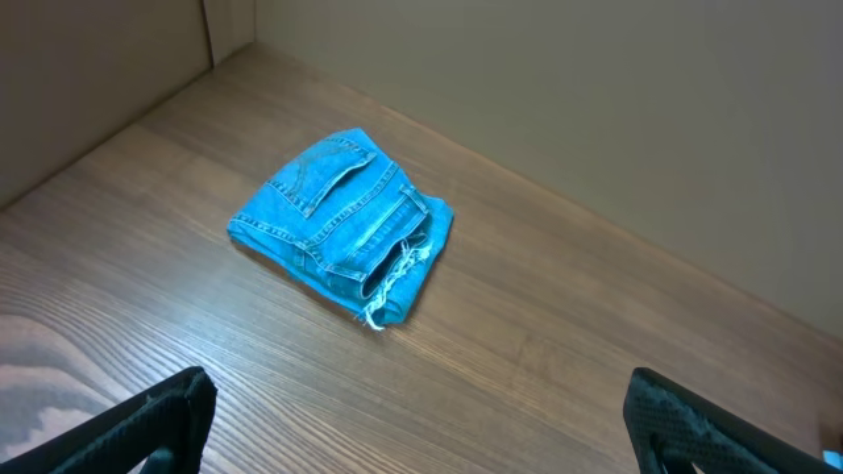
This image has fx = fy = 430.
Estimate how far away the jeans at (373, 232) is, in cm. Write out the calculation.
Real size: about 23.5 cm
Edge pixels: (278, 172), (430, 269)
Size in the image = sqrt((430 - 278)^2 + (269 - 172)^2) = 180 px
Depth = focal length * real size / size in the image = 430 * 23.5 / 180 = 56.1 cm
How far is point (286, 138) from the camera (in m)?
0.66
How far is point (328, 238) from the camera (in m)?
0.51
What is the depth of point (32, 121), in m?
0.47
